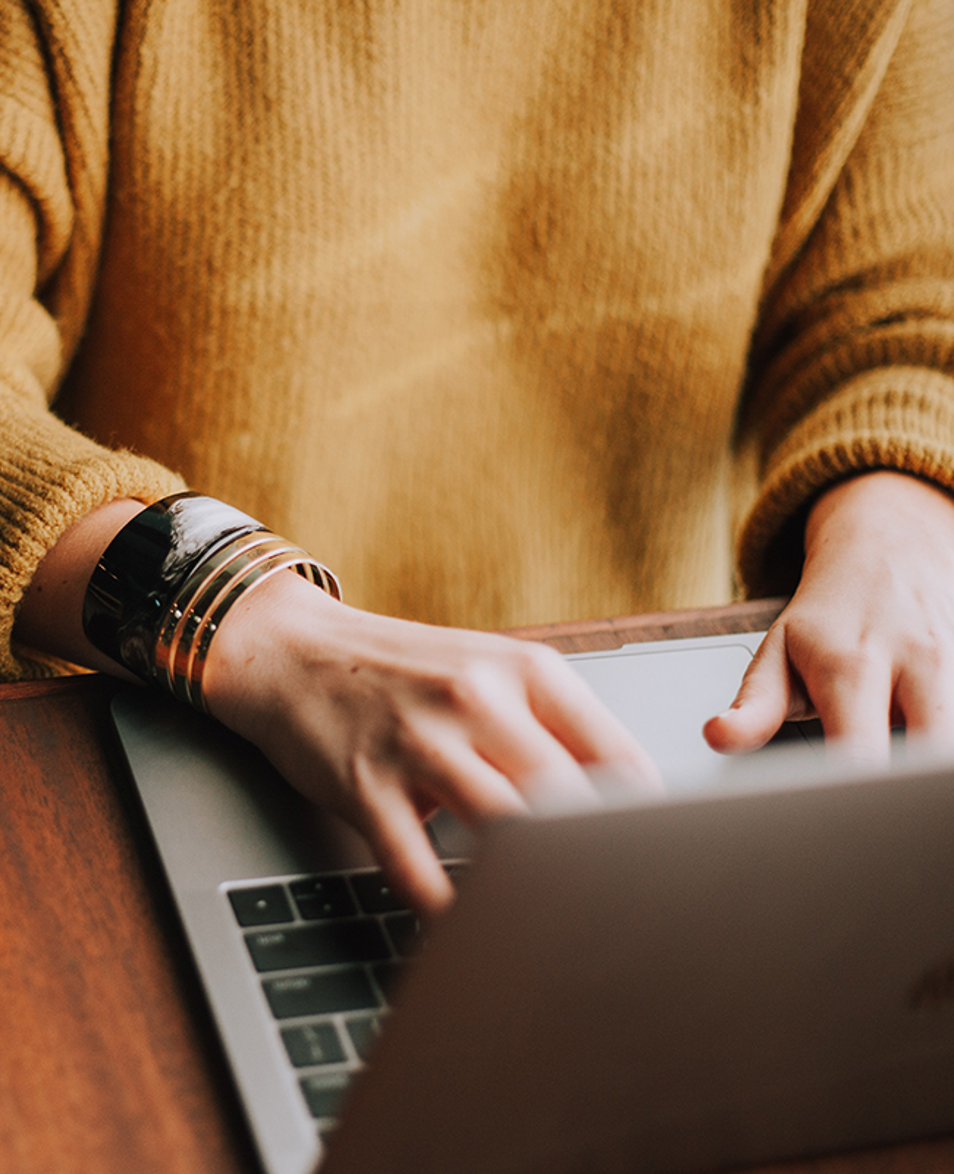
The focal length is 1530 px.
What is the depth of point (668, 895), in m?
0.323
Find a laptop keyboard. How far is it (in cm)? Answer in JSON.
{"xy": [328, 969], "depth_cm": 40.7}
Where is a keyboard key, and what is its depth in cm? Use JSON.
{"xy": [319, 945], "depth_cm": 41.4}
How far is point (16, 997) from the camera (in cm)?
40.4
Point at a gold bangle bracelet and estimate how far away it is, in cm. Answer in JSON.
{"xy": [216, 602], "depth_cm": 50.0}
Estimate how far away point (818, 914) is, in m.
0.337
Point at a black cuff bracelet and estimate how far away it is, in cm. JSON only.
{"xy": [182, 587], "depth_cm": 50.1}
